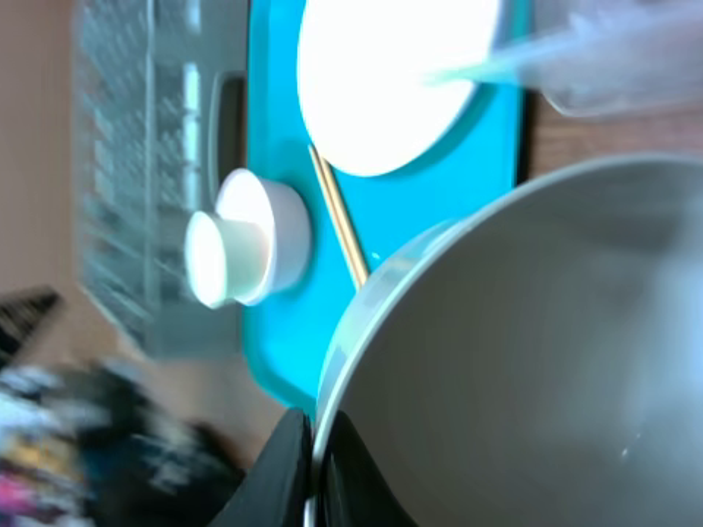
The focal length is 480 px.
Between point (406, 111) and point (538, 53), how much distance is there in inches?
7.00

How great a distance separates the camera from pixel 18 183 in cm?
93.8

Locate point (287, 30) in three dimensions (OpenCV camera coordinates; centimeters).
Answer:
(-6.1, -22.1, 44.4)

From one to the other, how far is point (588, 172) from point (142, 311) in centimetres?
55.3

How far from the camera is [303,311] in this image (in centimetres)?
44.7

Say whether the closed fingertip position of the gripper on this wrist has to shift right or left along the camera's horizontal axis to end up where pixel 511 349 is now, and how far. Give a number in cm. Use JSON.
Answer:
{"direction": "right", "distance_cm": 5.3}

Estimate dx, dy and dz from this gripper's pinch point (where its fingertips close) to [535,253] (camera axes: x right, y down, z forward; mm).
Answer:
(55, -37, 32)

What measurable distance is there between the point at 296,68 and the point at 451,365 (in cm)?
37.2

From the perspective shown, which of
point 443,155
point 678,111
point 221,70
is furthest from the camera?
point 221,70

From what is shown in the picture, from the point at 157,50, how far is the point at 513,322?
1.513 ft

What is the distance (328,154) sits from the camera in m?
0.372

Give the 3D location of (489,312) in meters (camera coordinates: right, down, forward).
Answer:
(0.037, 0.013, 0.132)

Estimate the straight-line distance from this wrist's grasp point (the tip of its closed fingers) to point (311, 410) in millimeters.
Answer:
345

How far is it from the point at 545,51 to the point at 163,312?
452 millimetres

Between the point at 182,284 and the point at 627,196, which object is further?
the point at 182,284

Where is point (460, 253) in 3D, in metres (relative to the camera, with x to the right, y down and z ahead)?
(0.027, -0.002, 0.122)

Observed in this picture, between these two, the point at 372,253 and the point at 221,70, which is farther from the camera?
the point at 221,70

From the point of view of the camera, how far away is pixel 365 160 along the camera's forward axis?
350 mm

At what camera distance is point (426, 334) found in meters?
0.128

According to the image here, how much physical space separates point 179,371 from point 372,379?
2.307 feet

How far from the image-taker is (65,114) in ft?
3.173

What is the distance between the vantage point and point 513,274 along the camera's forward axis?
12.9 cm

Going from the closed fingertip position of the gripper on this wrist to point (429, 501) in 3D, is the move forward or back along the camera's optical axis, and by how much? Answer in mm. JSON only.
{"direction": "forward", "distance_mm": 41}

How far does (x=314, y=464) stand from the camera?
0.077 metres

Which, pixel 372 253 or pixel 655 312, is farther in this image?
pixel 372 253

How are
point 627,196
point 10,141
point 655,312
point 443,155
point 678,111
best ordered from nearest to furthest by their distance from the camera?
point 627,196 → point 655,312 → point 678,111 → point 443,155 → point 10,141

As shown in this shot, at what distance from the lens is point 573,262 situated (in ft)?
0.421
